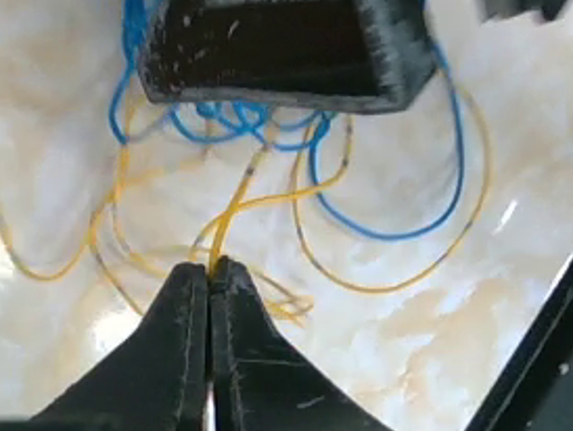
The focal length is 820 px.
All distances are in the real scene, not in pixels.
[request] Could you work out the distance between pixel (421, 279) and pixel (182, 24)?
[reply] about 6.4 inches
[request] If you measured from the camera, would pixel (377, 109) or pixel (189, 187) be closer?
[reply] pixel (377, 109)
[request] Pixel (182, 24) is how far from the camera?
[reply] about 7.3 inches
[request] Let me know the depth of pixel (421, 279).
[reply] about 12.4 inches
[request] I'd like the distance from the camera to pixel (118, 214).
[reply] about 11.0 inches
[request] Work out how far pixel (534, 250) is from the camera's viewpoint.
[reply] about 12.8 inches
